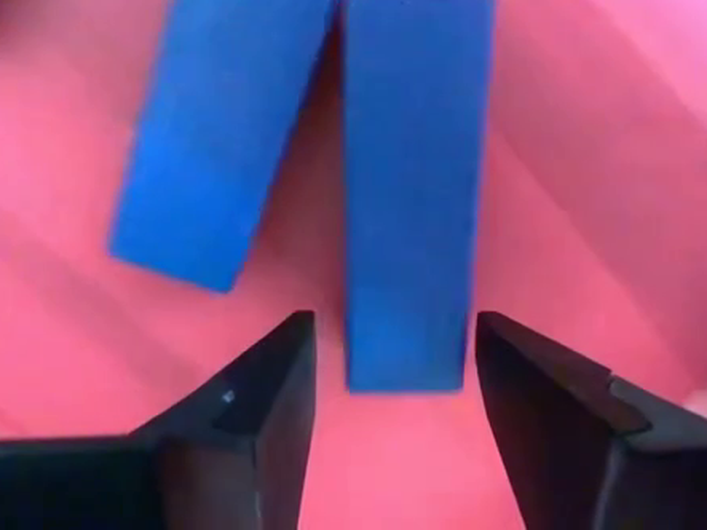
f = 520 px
In 3D, how far are the fingertips from the blue block? [inches]

1.4 inches

